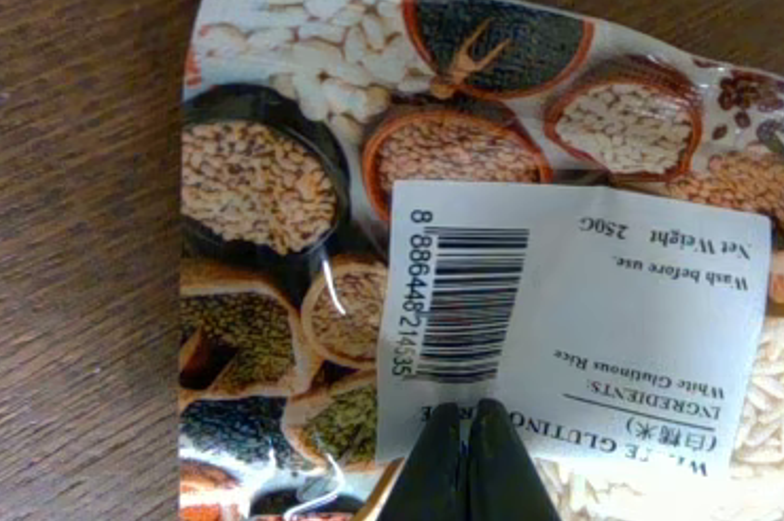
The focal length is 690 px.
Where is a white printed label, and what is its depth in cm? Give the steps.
Pixel: (573, 310)
Endpoints: (385, 318), (757, 337)
Apparent size = √((757 − 385)² + (337 − 318)²) = 372 px
True size ≈ 4.8 cm
Depth = focal length × true size / apparent size = 690 × 4.8 / 372 = 8.9 cm
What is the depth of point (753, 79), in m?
0.094
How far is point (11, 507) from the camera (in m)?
0.086
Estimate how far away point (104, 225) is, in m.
0.083
